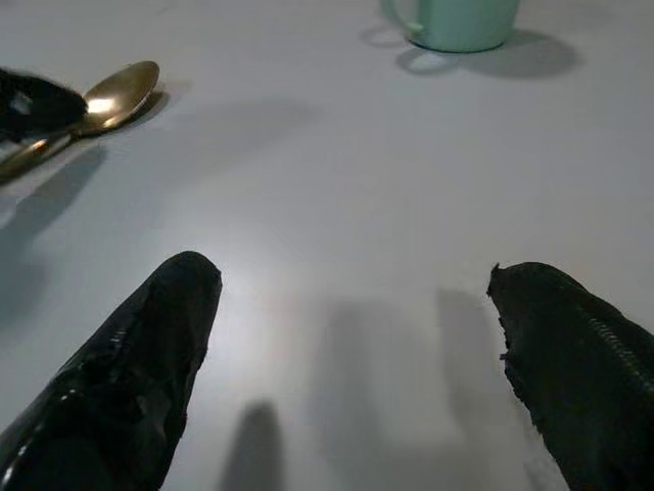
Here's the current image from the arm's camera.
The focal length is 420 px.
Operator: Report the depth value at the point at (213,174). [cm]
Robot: 18.4 cm.
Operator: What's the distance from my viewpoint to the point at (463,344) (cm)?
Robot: 11.9 cm.
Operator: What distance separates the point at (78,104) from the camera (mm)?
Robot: 199 mm.
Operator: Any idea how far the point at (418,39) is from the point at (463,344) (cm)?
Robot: 21.7 cm.
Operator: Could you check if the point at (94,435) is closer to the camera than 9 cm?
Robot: Yes.
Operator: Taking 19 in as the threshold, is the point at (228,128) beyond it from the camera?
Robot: No.
